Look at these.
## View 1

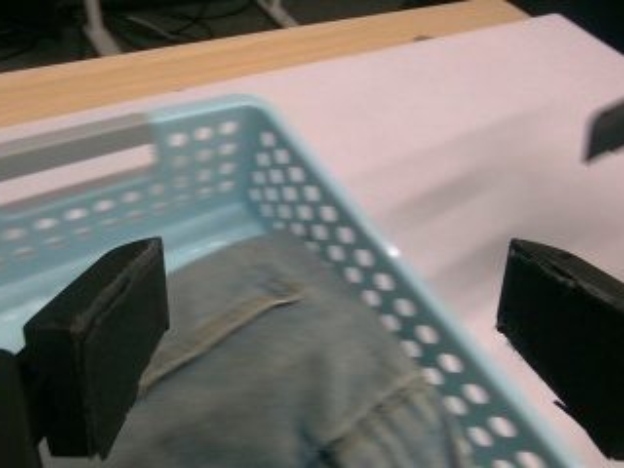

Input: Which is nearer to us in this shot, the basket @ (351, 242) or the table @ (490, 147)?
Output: basket
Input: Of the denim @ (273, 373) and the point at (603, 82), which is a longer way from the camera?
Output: point at (603, 82)
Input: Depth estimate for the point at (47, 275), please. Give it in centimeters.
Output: 24
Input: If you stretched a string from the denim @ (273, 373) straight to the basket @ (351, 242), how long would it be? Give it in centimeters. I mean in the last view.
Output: 8
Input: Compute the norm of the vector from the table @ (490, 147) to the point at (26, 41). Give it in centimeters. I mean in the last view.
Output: 160
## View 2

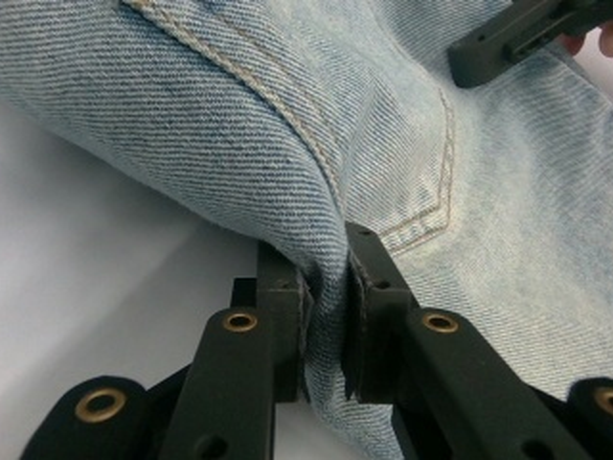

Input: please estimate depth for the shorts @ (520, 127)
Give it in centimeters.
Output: 20
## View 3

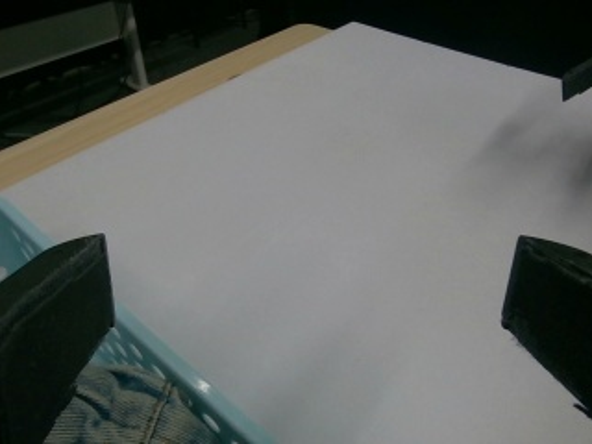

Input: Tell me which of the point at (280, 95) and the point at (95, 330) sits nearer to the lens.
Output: point at (95, 330)
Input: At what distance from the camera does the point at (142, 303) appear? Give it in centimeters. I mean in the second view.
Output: 12
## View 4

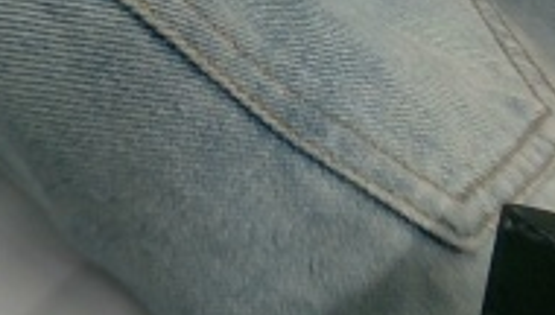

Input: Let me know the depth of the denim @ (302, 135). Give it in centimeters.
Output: 12
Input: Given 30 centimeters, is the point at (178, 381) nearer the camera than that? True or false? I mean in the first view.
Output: true
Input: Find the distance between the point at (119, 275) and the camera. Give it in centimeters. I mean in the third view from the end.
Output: 12
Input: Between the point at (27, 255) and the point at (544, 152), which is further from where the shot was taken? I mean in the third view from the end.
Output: point at (544, 152)
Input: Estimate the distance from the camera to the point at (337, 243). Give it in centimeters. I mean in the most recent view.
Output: 12
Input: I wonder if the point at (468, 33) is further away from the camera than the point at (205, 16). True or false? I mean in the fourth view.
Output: true
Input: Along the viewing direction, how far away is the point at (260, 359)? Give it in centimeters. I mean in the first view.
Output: 17
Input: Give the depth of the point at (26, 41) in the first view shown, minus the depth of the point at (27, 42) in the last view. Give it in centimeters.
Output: 128
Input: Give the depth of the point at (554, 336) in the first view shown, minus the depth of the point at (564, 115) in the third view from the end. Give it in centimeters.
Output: -12
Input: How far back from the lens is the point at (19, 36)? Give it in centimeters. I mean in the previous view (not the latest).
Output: 136
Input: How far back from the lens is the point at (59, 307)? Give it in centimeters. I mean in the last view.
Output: 12
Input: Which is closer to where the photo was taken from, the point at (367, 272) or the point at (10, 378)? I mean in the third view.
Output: point at (10, 378)
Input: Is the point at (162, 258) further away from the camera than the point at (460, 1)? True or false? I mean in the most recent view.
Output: false
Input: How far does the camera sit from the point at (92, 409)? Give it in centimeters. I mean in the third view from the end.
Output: 5
